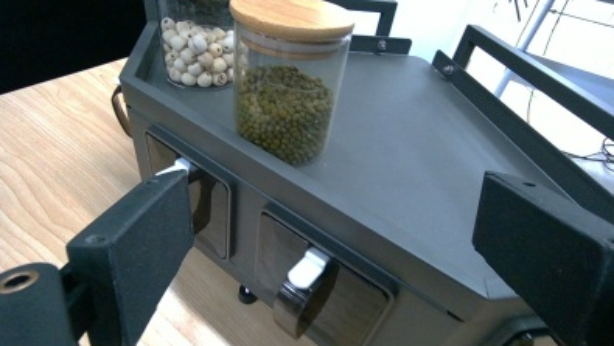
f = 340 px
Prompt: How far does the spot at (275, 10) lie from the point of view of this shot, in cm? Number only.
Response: 17.0

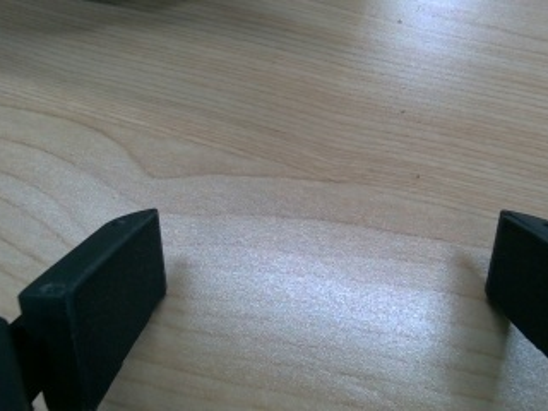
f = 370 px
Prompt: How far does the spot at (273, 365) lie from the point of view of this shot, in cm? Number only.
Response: 9.0

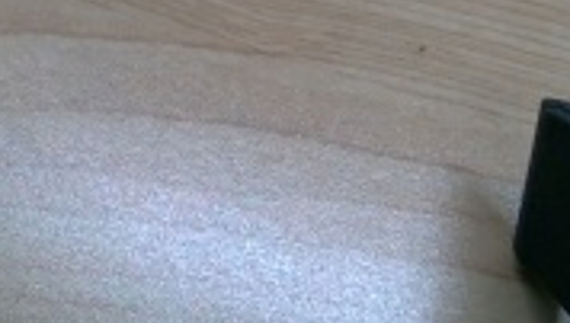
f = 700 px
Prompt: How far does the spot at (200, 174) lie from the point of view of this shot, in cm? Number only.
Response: 10.5

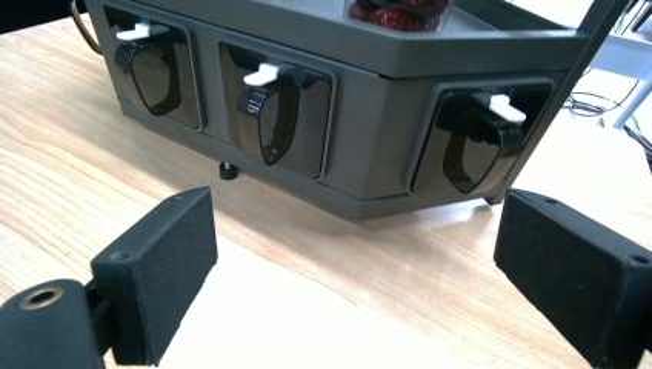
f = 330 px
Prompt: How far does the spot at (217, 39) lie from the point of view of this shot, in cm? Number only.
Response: 21.0

